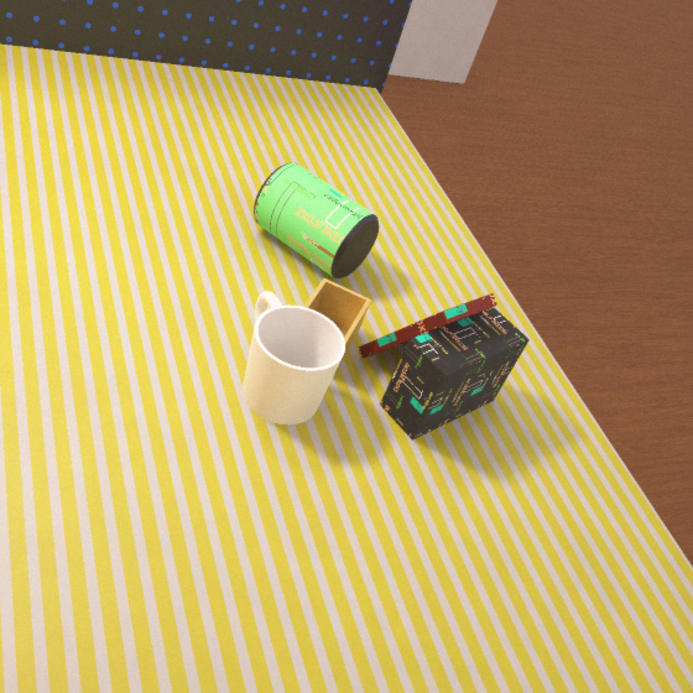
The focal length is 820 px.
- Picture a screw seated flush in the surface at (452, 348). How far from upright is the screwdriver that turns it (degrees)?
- 0 deg
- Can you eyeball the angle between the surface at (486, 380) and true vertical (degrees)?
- 0 deg
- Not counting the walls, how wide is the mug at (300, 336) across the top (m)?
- 0.07 meters
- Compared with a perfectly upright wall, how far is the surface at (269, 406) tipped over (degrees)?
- 4 deg
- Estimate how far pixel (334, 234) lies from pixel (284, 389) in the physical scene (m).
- 0.20 meters
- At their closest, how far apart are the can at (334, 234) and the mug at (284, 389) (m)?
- 0.10 meters
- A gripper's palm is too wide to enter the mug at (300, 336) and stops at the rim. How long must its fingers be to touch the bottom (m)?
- 0.06 meters
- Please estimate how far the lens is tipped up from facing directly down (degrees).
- 49 deg
